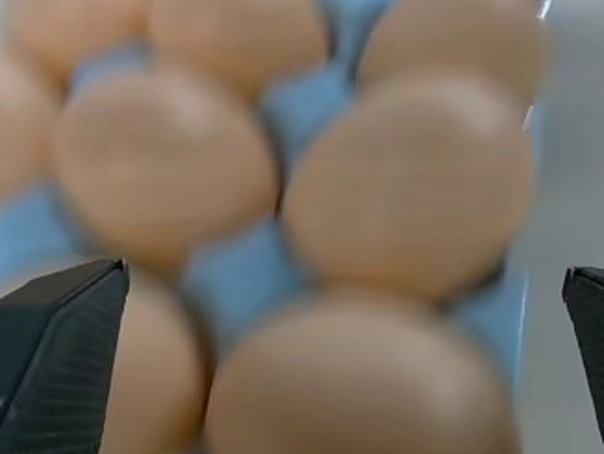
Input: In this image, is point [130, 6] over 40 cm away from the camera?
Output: no
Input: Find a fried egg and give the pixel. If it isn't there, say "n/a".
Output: n/a
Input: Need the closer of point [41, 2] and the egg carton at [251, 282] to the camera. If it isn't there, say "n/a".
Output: egg carton at [251, 282]
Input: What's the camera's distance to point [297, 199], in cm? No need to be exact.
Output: 13
